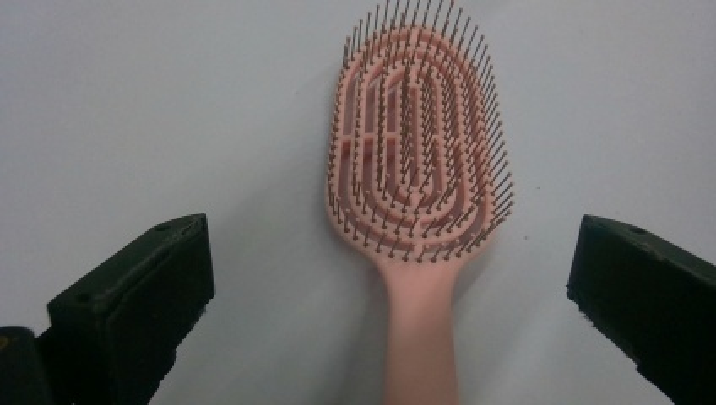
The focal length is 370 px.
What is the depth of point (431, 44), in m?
0.180
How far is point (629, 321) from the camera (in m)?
0.074
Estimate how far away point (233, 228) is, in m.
0.155
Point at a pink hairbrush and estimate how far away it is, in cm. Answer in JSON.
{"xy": [419, 184], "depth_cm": 14.7}
